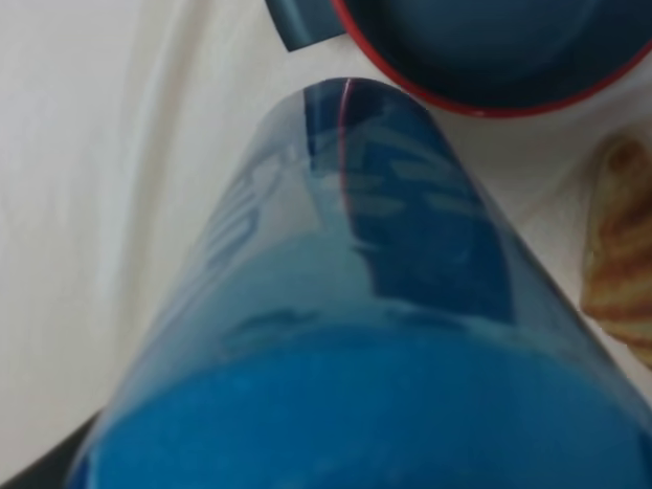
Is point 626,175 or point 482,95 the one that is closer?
point 482,95

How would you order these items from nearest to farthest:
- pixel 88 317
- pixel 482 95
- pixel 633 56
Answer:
pixel 633 56 → pixel 482 95 → pixel 88 317

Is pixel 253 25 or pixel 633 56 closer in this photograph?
pixel 633 56

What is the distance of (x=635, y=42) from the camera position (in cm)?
25.3

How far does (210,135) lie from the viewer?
322mm

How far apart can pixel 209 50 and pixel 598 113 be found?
0.195 m

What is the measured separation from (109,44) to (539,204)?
230 mm

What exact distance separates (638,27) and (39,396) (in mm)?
352

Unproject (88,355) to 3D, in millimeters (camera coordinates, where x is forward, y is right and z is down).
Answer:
(357, -132, 62)

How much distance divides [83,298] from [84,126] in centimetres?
9.3

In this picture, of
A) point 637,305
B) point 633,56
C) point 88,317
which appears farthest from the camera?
point 88,317

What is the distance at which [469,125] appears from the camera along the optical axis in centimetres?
32.2

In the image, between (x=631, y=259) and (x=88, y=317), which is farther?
(x=88, y=317)

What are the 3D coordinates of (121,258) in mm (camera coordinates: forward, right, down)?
(340, -109, 7)

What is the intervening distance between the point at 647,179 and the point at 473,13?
115 mm

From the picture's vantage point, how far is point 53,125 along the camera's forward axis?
0.320 m

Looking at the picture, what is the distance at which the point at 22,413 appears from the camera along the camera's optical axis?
14.44 inches

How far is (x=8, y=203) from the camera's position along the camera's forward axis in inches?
13.03

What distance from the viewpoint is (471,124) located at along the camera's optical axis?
1.056 ft

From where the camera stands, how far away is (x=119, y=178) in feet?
1.075

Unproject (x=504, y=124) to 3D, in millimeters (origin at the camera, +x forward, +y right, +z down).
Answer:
(322, 90, -61)

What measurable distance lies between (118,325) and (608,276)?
0.257 m

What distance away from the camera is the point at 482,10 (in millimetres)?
304
